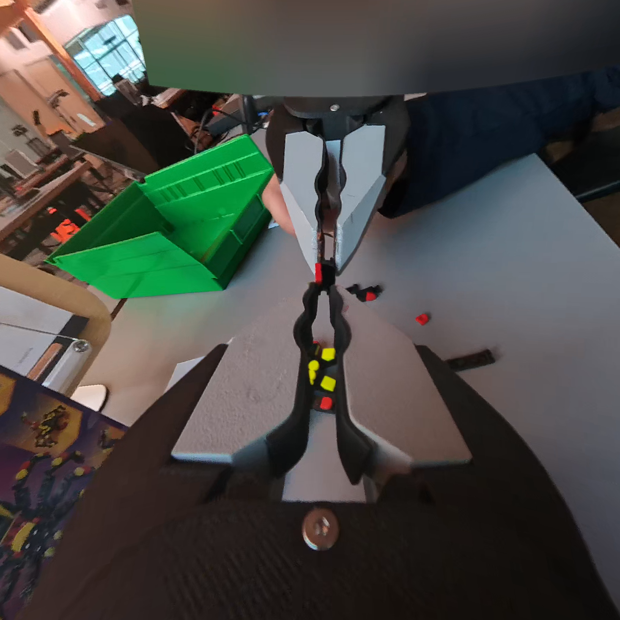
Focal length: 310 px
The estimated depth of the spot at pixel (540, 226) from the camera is 9.4 in.
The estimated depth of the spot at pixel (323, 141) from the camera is 7.6 in.
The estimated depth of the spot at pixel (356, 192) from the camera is 6.7 in.
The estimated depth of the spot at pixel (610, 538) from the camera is 4.8 in.
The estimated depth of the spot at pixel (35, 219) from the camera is 65.1 in.
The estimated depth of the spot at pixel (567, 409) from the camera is 6.1 in.
